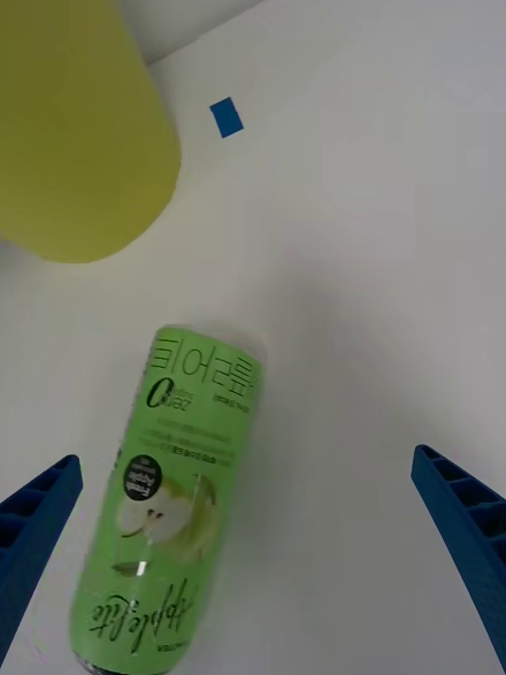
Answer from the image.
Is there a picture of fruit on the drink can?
Yes, the can has a picture of cut apples on it.
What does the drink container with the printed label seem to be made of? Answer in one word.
Metal
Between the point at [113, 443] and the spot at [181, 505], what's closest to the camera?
Of the point at [113, 443] and the spot at [181, 505], the camera is closer to the spot at [181, 505].
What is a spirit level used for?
Checking that a surface is level
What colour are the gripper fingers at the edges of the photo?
The gripper fingers are dark blue.
